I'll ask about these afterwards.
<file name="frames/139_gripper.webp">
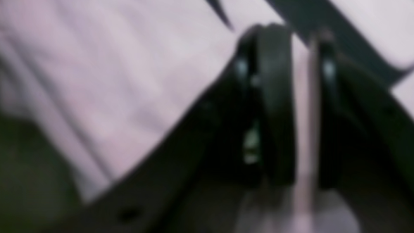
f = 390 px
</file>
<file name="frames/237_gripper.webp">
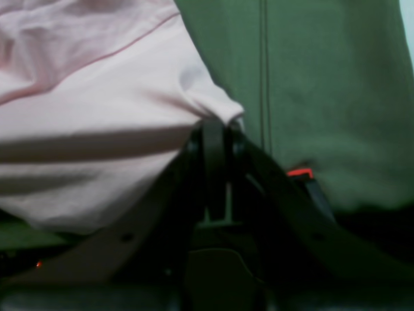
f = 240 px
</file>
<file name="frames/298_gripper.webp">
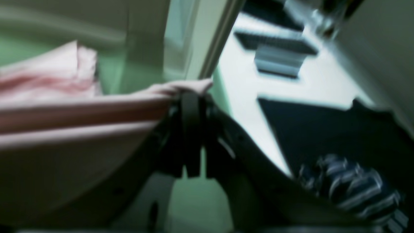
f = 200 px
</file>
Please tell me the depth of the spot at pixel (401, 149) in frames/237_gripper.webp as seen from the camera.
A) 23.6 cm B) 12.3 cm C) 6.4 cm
A) 23.6 cm
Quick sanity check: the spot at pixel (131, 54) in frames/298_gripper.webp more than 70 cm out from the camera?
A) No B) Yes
A) No
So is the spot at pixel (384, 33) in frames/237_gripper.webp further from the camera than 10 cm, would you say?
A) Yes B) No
A) Yes
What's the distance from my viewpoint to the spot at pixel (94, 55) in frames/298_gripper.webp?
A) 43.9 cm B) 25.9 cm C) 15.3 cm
A) 43.9 cm
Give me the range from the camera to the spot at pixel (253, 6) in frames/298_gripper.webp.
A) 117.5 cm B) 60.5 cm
A) 117.5 cm
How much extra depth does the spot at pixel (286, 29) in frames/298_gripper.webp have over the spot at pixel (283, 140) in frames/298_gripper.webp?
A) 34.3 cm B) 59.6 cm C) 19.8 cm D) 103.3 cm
B) 59.6 cm
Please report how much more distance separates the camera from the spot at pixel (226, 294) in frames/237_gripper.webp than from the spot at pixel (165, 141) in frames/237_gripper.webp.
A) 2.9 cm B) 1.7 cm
A) 2.9 cm
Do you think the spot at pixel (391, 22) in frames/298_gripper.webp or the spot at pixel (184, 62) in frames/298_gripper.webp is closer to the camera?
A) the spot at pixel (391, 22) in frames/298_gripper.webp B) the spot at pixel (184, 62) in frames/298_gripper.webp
B) the spot at pixel (184, 62) in frames/298_gripper.webp
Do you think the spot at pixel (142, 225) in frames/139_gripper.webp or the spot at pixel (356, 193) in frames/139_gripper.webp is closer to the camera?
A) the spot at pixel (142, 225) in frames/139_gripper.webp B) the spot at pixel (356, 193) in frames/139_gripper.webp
A) the spot at pixel (142, 225) in frames/139_gripper.webp
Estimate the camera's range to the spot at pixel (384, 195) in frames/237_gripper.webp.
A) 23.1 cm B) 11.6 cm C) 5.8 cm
A) 23.1 cm
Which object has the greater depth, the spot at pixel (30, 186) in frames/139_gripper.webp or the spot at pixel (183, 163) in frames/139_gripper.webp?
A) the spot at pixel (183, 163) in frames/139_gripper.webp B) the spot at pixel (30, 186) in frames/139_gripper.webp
B) the spot at pixel (30, 186) in frames/139_gripper.webp
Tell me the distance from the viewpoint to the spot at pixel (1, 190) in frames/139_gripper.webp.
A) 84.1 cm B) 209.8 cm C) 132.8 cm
C) 132.8 cm
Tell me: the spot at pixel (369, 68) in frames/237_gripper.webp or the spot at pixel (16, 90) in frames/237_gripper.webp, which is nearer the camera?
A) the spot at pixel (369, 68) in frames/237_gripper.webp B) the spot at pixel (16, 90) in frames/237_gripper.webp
B) the spot at pixel (16, 90) in frames/237_gripper.webp
